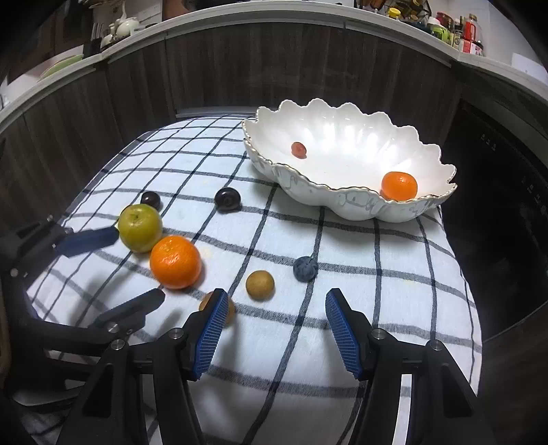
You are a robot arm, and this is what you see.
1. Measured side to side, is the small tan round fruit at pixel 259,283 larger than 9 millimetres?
Yes.
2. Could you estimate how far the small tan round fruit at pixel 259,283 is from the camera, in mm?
It's 154 millimetres away.
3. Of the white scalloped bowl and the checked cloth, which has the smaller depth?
The closer one is the checked cloth.
